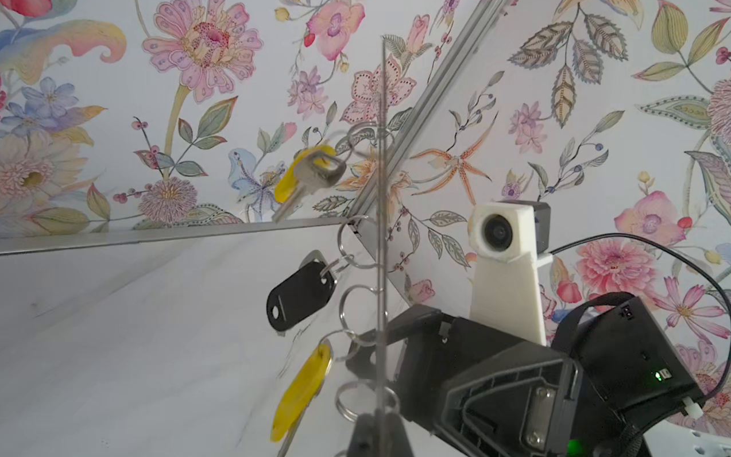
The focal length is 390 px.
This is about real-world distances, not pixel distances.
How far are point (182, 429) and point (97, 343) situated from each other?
14.0 cm

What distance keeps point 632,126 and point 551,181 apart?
6.07 inches

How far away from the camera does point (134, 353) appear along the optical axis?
48.8 centimetres

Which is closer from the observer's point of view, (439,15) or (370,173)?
(439,15)

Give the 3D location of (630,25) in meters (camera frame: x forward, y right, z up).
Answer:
(0.629, 0.450, 0.321)

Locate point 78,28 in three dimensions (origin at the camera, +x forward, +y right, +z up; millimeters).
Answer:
(431, -314, 206)

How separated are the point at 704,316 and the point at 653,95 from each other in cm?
34.2

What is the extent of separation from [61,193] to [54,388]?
25.0 centimetres

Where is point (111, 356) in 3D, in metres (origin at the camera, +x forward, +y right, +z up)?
(0.472, -0.299, -0.140)

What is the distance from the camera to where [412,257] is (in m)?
0.943

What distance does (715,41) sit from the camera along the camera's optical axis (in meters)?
0.562

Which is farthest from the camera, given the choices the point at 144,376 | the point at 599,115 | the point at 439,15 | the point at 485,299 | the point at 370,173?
the point at 370,173

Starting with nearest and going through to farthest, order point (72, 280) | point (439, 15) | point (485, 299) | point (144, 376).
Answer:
point (485, 299) → point (144, 376) → point (72, 280) → point (439, 15)

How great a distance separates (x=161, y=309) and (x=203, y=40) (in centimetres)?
34.6

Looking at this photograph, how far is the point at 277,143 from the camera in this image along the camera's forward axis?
725 mm

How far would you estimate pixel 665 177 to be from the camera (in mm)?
613

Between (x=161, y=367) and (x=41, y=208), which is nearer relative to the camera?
(x=161, y=367)

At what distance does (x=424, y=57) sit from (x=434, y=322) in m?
0.663

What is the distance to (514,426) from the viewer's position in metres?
0.198

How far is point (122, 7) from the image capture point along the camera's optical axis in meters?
0.441

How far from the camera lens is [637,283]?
64.7cm

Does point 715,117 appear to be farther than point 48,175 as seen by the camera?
Yes

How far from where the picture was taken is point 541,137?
0.734m
